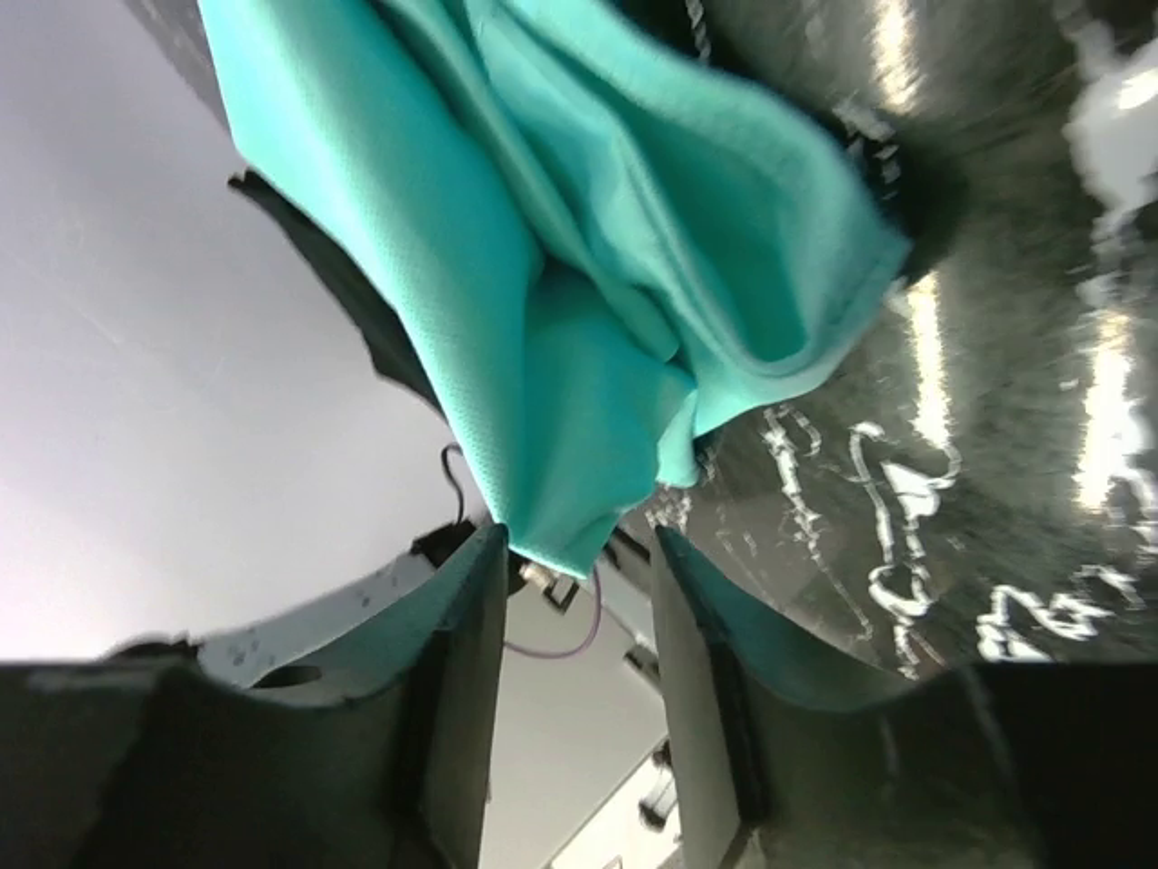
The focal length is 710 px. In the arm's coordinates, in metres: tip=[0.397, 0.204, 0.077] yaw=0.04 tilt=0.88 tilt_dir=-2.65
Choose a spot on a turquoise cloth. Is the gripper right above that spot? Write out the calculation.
Turquoise cloth: at (621, 248)
Where the gripper would land: (794, 335)
Offset right in the image ≈ -0.038 m
Offset up in the image ≈ 0.015 m
Image right, in the arm's axes = (cos(yaw), sin(yaw)) = (cos(0.04), sin(0.04)) = (0.999, 0.040)
Image up, in the arm's axes = (-sin(yaw), cos(yaw)) = (-0.040, 0.999)
Move = offset right * image right + offset up * image up = -0.038 * (0.999, 0.040) + 0.015 * (-0.040, 0.999) = (-0.039, 0.013) m
Goal = tip + move = (0.397, 0.204) + (-0.039, 0.013) = (0.358, 0.217) m
Distance to move = sqrt((-0.039)^2 + 0.013^2) = 0.041 m
Lined up (within 0.02 m)? 0.041 >= 0.02, so no
